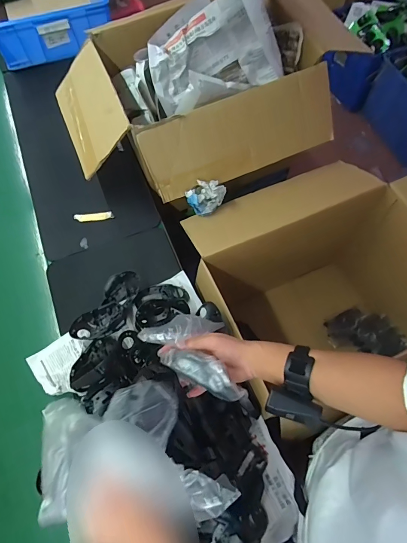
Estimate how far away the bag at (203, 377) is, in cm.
45.6
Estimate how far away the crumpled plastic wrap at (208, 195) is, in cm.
83.5
